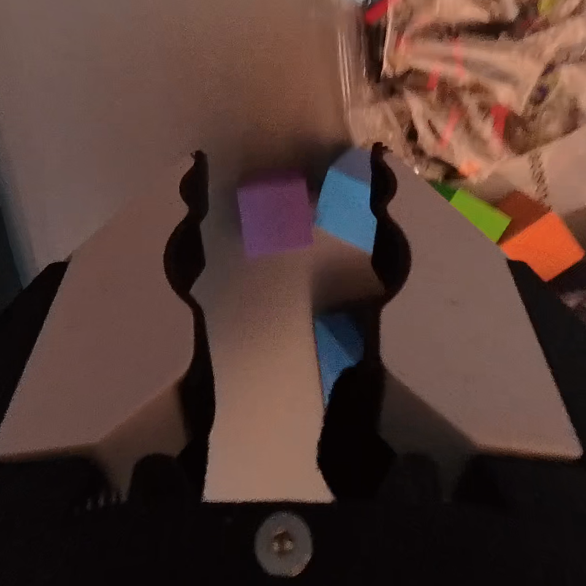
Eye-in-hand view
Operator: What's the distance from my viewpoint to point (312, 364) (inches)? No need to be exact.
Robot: I'd estimate 9 in.
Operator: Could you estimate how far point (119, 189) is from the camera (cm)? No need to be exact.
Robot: It's roughly 19 cm from the lens.
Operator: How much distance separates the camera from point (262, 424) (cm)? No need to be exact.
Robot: I'd say 24 cm.
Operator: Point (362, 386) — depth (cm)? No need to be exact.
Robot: Roughly 19 cm.
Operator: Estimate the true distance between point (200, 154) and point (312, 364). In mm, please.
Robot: Estimated: 123 mm.
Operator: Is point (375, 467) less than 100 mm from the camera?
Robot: no
